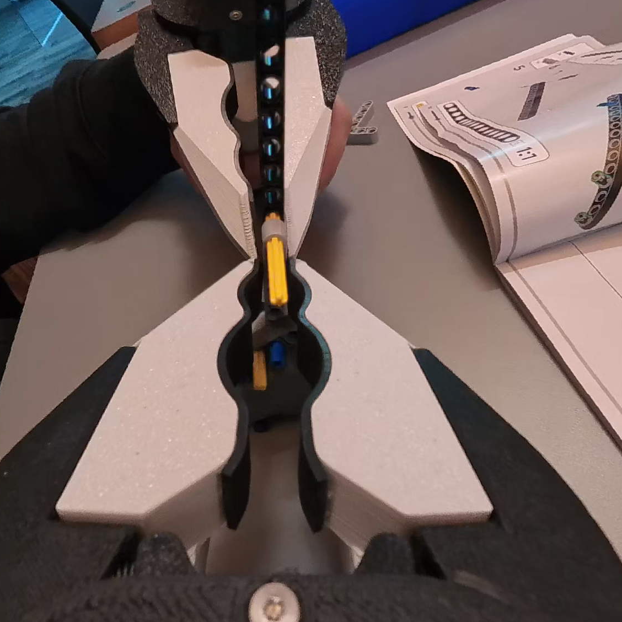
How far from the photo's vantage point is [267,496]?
0.561ft

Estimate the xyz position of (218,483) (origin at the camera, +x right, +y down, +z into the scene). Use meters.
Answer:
(-0.015, 0.027, 0.068)

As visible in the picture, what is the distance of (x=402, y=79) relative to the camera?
0.341 meters

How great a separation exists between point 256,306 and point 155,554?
0.075 metres

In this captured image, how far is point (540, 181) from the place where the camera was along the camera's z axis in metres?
0.181

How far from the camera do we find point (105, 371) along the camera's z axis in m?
0.085

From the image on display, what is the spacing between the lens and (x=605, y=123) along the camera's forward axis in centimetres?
18.6

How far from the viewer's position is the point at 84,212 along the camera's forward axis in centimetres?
32.2

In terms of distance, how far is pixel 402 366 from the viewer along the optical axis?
0.092 meters

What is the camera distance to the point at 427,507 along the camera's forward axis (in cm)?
6.7

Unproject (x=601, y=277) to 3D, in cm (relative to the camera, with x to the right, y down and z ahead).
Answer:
(11.5, -1.4, 18.9)

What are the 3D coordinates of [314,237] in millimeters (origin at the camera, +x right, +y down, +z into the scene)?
(0, -42, 257)

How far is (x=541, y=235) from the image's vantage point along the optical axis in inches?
7.48

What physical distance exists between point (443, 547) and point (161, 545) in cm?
3.8
